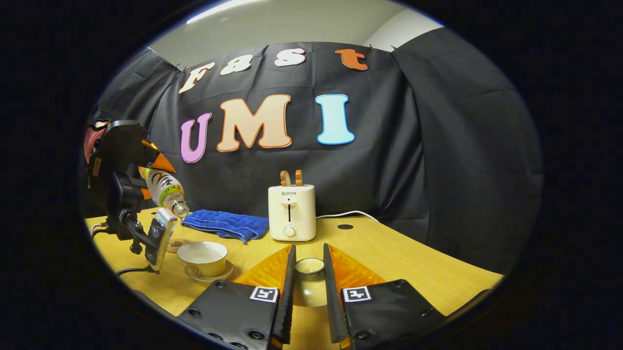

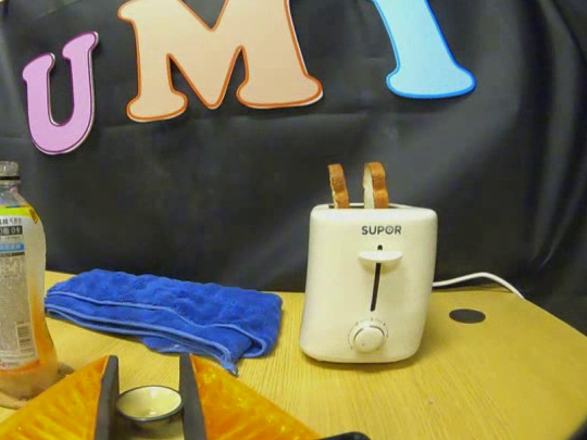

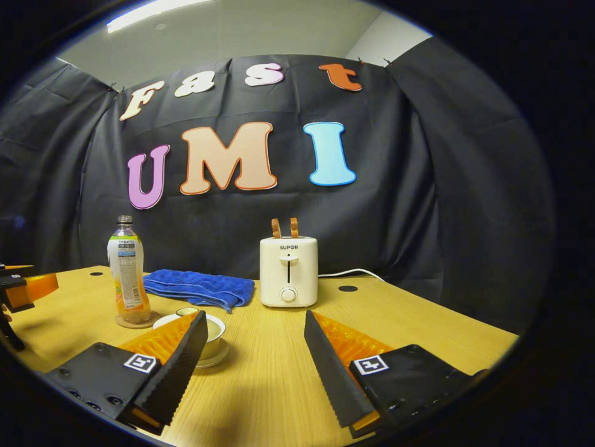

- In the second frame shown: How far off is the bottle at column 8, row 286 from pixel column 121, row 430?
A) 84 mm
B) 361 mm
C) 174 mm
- C) 174 mm
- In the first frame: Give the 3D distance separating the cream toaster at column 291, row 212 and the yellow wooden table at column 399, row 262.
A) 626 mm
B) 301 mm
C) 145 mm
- B) 301 mm
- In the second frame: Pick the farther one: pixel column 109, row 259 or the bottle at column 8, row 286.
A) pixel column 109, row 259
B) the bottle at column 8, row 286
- A) pixel column 109, row 259
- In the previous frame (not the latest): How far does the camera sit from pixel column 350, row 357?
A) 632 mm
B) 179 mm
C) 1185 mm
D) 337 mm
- D) 337 mm
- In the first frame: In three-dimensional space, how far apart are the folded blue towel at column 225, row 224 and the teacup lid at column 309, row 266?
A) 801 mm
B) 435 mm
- B) 435 mm
